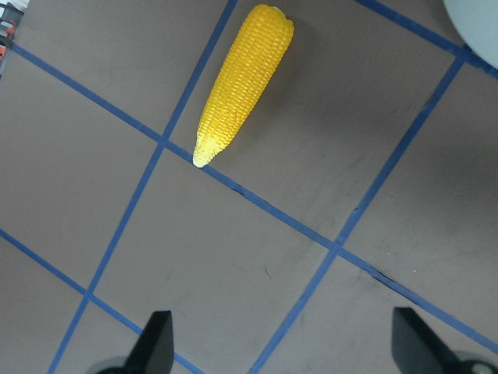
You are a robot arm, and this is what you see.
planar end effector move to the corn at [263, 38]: 0.0 in left, then 7.2 in up
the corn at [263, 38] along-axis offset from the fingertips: 8.3 in
